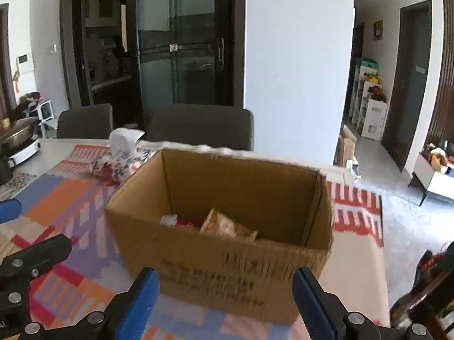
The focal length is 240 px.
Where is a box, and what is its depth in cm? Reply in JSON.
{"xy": [229, 274], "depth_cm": 22.4}
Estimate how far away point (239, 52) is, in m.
1.123
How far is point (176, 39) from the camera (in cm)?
124.7
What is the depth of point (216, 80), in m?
1.357
